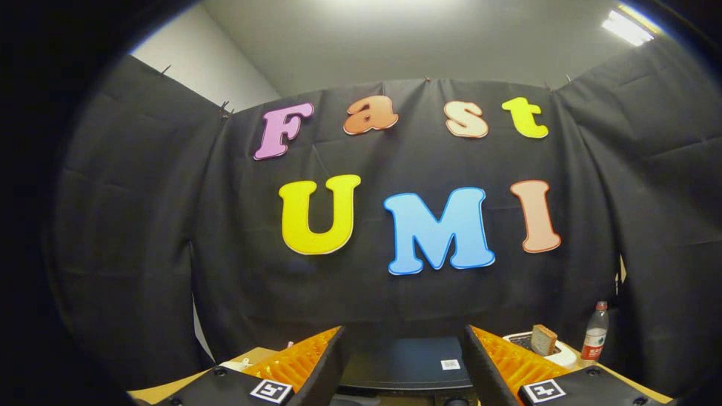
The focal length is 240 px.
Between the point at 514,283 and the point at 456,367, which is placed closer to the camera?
the point at 456,367

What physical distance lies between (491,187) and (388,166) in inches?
14.80

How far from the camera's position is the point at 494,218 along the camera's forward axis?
70.3cm

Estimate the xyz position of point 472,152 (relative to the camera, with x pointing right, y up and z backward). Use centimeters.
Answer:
(39.8, 22.7, -79.6)

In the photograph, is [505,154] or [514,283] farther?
[505,154]

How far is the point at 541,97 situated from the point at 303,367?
1326mm

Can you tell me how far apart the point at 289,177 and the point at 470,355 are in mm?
906

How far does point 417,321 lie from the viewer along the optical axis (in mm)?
651

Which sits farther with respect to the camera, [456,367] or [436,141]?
[436,141]

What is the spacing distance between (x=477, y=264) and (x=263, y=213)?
0.797 meters

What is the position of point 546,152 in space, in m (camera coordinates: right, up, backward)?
(0.718, 0.264, -0.725)

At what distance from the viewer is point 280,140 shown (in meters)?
0.982

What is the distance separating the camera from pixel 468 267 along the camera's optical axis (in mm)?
671

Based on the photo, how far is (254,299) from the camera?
777mm

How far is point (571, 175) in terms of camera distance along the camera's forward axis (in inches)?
25.08

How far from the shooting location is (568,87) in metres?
0.670

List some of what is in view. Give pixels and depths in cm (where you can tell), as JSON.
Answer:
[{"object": "small white sticker", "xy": [451, 364], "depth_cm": 27.7}, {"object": "toaster oven", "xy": [405, 385], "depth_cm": 23.4}, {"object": "dark handle", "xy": [354, 403]}, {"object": "black cloth wall", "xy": [153, 256]}, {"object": "clear plastic bottle", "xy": [596, 333]}, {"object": "white tray", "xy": [560, 356], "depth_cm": 21.1}]

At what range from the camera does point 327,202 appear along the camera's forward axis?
0.840 m
